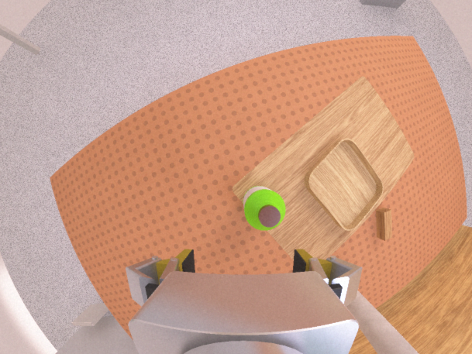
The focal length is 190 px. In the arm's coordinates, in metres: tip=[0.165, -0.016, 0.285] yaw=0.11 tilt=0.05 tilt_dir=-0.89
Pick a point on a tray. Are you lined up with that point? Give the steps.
Tray: pixel (345, 183)
Spot straight below the gripper: (240, 208)
Error right in the image ~ 0.243 m
Error up in the image ~ 0.053 m
Image right, in the arm's axes = (cos(yaw), sin(yaw)) = (cos(0.11), sin(0.11)) = (0.994, 0.110)
Image up, in the arm's axes = (-sin(yaw), cos(yaw)) = (-0.110, 0.994)
Move = error right * image right + error up * image up = 0.243 * (0.994, 0.110) + 0.053 * (-0.110, 0.994) = (0.236, 0.079) m
Target = tip + move = (0.165, -0.016) + (0.236, 0.079) = (0.401, 0.063) m
Length of the move = sqrt(0.236**2 + 0.079**2) = 0.249 m
Lined up (within 0.02 m)? 0.249 >= 0.02, so no
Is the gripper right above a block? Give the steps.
Block: pixel (384, 223)
Spot straight below the gripper: (240, 208)
Error right in the image ~ 0.355 m
Error up in the image ~ -0.044 m
Image right, in the arm's axes = (cos(yaw), sin(yaw)) = (cos(0.11), sin(0.11)) = (0.994, 0.110)
Image up, in the arm's axes = (-sin(yaw), cos(yaw)) = (-0.110, 0.994)
Move = error right * image right + error up * image up = 0.355 * (0.994, 0.110) + (-0.044) * (-0.110, 0.994) = (0.358, -0.005) m
Target = tip + move = (0.165, -0.016) + (0.358, -0.005) = (0.523, -0.021) m
Length of the move = sqrt(0.358**2 + (-0.005)**2) = 0.358 m
Lined up (within 0.02 m)? 0.358 >= 0.02, so no
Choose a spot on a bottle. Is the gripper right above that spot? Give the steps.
Bottle: pixel (267, 211)
Spot straight below the gripper: (240, 208)
Error right in the image ~ 0.034 m
Error up in the image ~ 0.023 m
Image right, in the arm's axes = (cos(yaw), sin(yaw)) = (cos(0.11), sin(0.11)) = (0.994, 0.110)
Image up, in the arm's axes = (-sin(yaw), cos(yaw)) = (-0.110, 0.994)
Move = error right * image right + error up * image up = 0.034 * (0.994, 0.110) + 0.023 * (-0.110, 0.994) = (0.031, 0.027) m
Target = tip + move = (0.165, -0.016) + (0.031, 0.027) = (0.196, 0.011) m
Length of the move = sqrt(0.031**2 + 0.027**2) = 0.041 m
Lined up (within 0.02 m)? 0.041 >= 0.02, so no
